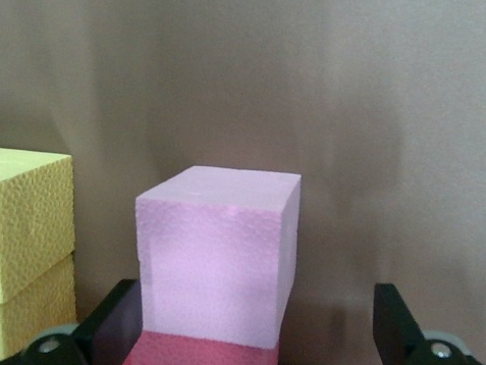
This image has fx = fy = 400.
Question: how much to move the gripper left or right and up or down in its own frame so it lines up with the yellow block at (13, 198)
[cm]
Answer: left 11cm, up 4cm

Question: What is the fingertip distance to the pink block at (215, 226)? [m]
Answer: 0.04m

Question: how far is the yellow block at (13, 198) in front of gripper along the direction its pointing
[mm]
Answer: 21mm

